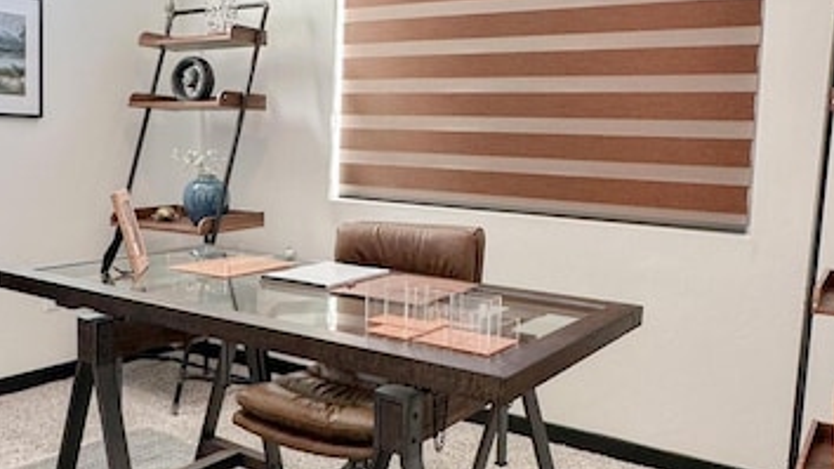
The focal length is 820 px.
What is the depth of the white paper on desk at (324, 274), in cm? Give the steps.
Opposite edges: (261, 278), (388, 270)
Real span ≈ 37.1 cm
Span in the image = √((388 − 261)² + (278 − 270)²) = 127 px
Distance = focal length × real span ÷ span in the image = 820 × 37.1 ÷ 127 = 239.5 cm
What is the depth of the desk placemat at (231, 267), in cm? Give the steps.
Opposite edges: (174, 267), (285, 267)
Real span ≈ 33.5 cm
Span in the image = 285 − 174 = 111 px
Distance = focal length × real span ÷ span in the image = 820 × 33.5 ÷ 111 = 247.5 cm
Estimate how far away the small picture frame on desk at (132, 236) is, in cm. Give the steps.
Opposite edges: (118, 190), (139, 281)
Real span ≈ 26.7 cm
Span in the image = √((139 − 118)² + (281 − 190)²) = 93 px
Distance = focal length × real span ÷ span in the image = 820 × 26.7 ÷ 93 = 235.4 cm
